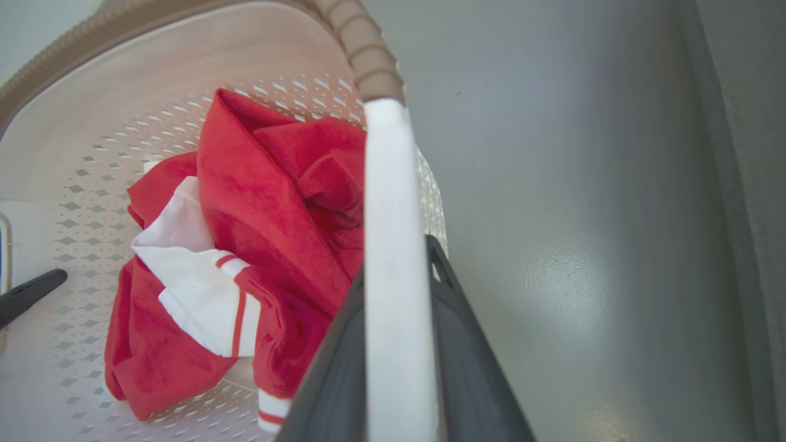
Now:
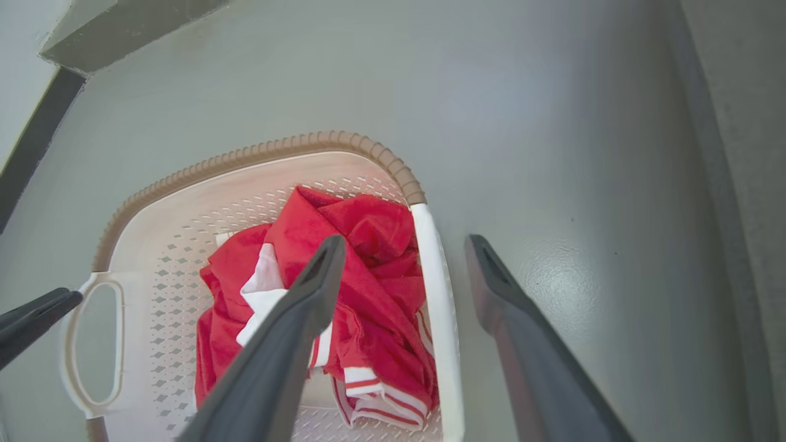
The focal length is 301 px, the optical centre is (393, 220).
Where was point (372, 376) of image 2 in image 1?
moved
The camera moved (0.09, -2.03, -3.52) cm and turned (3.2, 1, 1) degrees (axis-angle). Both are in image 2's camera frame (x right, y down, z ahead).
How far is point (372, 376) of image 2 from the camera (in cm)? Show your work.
Same point in image 1: it moved, so can't triangulate
Estimated depth ≈ 19.7 cm
